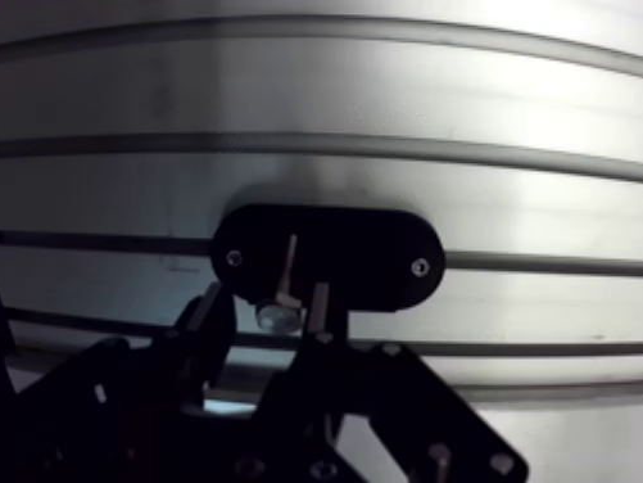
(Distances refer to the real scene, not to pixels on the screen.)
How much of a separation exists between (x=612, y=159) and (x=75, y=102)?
0.830 feet

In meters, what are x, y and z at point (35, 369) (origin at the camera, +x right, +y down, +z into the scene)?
(-0.177, 0.076, 0.257)

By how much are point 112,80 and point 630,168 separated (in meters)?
0.244

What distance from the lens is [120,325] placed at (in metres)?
0.255

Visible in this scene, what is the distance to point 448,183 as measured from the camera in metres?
0.207

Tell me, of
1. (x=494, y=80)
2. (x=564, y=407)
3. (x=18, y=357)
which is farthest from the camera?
(x=18, y=357)

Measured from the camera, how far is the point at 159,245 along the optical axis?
233mm

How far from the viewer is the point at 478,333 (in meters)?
0.233

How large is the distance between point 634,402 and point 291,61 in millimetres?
259

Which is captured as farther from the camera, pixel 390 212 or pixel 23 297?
pixel 23 297

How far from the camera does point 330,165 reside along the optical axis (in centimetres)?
20.8

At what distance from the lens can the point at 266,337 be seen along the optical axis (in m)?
0.247

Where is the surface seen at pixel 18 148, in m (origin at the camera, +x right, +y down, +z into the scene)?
(-0.159, -0.049, 0.219)

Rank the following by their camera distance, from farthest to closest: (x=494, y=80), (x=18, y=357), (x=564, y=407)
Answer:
(x=18, y=357) → (x=564, y=407) → (x=494, y=80)

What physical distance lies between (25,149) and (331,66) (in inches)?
6.39

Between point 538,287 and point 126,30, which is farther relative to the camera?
point 538,287

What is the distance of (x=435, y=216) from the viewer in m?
0.212

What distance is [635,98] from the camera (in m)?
0.181

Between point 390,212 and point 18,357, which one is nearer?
point 390,212

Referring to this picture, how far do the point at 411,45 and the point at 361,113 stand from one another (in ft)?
0.115

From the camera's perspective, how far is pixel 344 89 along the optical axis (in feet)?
0.638

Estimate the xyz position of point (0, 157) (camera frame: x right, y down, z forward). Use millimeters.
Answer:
(-171, -45, 218)

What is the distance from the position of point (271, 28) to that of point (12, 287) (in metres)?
0.205
